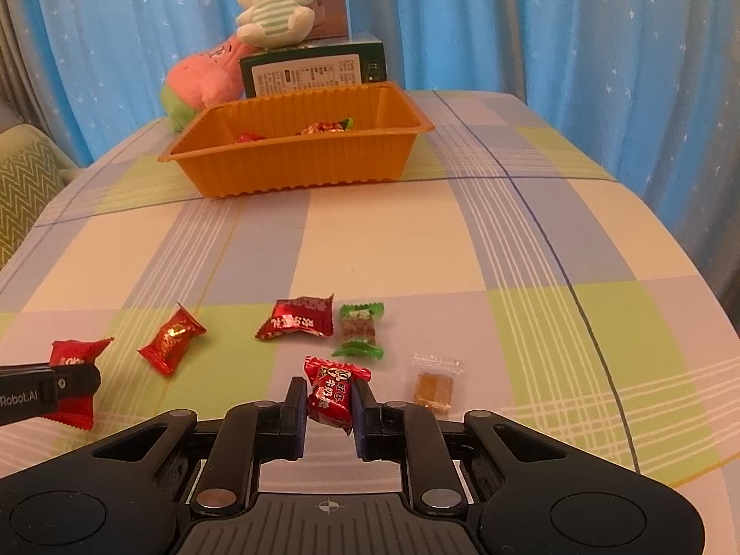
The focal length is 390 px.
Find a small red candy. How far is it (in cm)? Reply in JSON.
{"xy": [302, 314], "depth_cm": 24.6}
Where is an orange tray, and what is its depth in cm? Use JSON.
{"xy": [370, 152], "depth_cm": 35.2}
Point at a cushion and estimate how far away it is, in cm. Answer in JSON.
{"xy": [2, 217], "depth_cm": 84.8}
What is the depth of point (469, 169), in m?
0.395
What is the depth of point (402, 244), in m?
0.312
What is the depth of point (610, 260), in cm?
26.9
